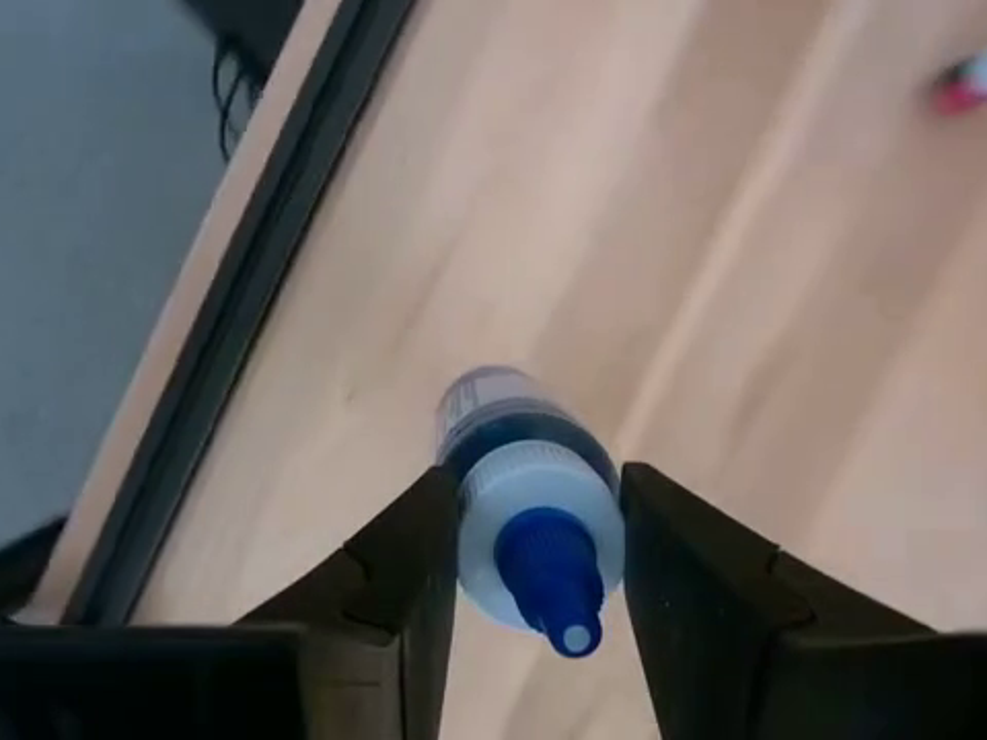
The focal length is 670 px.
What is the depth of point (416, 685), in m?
0.064
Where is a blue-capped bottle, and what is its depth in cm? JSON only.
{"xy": [529, 463], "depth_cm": 9.7}
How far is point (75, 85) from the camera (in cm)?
87.1
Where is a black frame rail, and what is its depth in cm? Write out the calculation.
Position in the image: (364, 29)
Edge pixels: (206, 297), (264, 323)
Apparent size = √((264 − 206)² + (323 − 297)²) = 64 px
Real size ≈ 2.3 cm
Depth = focal length × real size ÷ apparent size = 670 × 2.3 ÷ 64 = 24.1 cm
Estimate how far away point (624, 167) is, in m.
0.266
